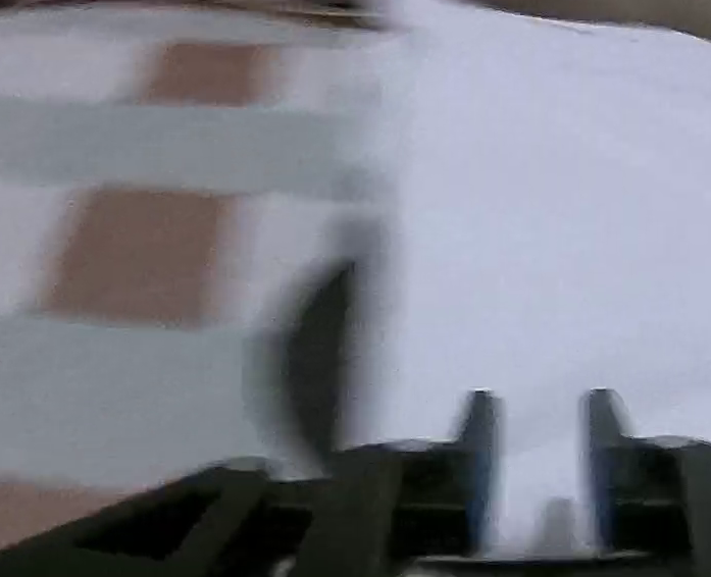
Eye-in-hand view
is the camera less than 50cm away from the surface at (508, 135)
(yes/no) Yes
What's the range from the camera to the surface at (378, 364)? Roughly 25.0cm
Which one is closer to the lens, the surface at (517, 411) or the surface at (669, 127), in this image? The surface at (517, 411)
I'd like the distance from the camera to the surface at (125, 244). Roughly 28.1cm
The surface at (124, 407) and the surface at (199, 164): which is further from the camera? The surface at (199, 164)
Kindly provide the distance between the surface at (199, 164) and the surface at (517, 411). Roughly 16.8cm
